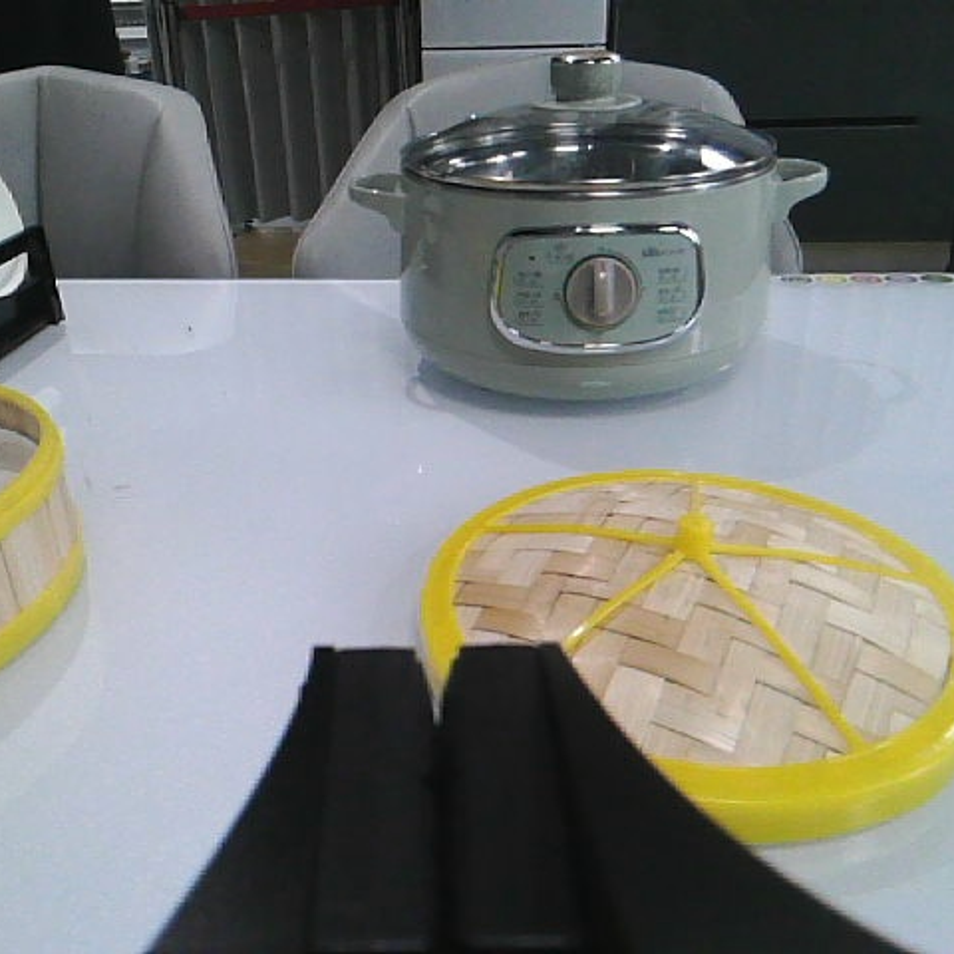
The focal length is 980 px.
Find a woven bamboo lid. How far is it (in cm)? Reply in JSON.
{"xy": [776, 646], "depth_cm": 34.9}
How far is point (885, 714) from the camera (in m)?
0.331
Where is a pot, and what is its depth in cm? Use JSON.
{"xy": [585, 229], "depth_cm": 53.9}
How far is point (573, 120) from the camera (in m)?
0.605
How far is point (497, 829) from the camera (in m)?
0.084
